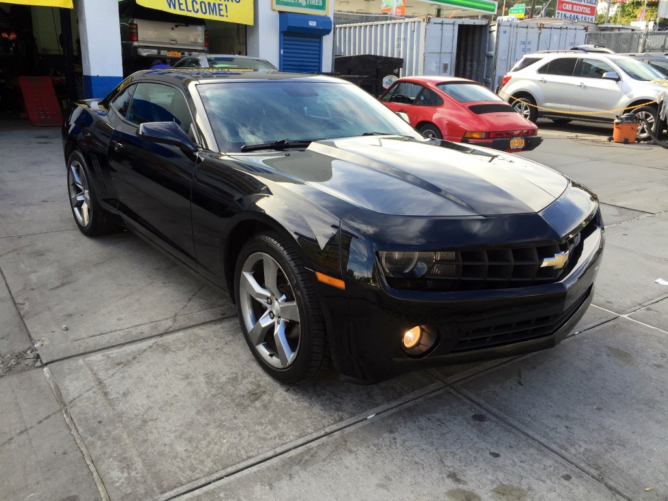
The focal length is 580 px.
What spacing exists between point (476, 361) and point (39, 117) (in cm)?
1362

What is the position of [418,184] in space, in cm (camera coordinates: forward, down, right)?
(283, -32, 41)

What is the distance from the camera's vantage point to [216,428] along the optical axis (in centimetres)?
264

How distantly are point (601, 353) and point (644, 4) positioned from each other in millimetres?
43569

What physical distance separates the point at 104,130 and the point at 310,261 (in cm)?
289

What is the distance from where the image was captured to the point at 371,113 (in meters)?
4.24

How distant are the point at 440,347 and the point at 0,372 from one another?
2.33 metres

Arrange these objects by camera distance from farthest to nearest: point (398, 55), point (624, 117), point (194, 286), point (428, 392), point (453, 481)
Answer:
1. point (398, 55)
2. point (624, 117)
3. point (194, 286)
4. point (428, 392)
5. point (453, 481)

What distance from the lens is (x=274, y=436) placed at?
2600mm

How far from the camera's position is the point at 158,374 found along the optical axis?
3096mm

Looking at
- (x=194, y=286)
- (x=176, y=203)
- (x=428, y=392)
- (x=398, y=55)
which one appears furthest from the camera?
(x=398, y=55)

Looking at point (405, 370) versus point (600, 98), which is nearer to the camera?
point (405, 370)

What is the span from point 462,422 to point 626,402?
87 centimetres

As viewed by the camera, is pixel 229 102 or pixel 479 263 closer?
pixel 479 263

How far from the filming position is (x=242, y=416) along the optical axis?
8.97 feet

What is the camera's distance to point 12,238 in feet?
17.1

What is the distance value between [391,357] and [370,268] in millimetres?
405

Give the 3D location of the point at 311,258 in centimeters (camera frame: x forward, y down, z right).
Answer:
(255, 4, -10)

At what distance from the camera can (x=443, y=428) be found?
266cm

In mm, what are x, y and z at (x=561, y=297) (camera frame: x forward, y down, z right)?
(2561, 208, 1003)

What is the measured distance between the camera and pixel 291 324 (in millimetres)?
2881

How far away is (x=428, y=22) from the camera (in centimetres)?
1620

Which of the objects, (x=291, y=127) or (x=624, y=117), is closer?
(x=291, y=127)
